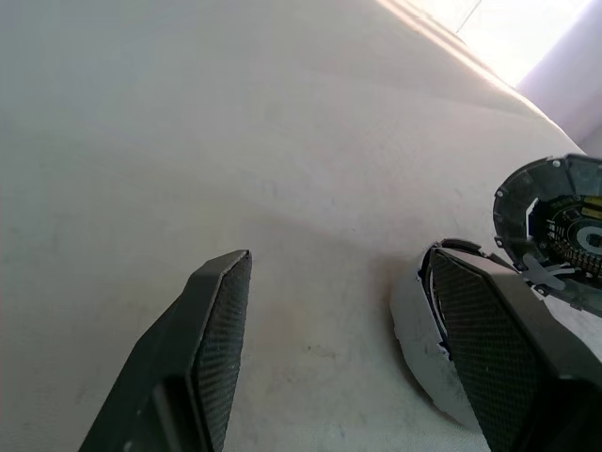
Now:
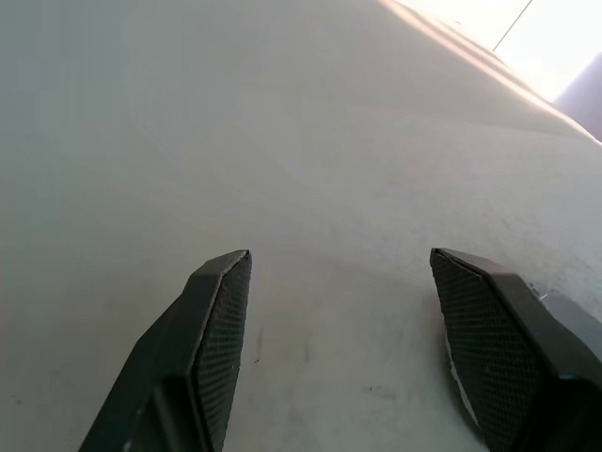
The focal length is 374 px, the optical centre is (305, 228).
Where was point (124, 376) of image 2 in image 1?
on the gripper
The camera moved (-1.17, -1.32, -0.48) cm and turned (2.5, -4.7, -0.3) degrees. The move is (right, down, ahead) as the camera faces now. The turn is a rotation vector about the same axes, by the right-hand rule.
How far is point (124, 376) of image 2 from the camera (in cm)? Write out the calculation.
Same point in image 1: it moves with the camera, so can't triangulate
Depth ≈ 6.0 cm
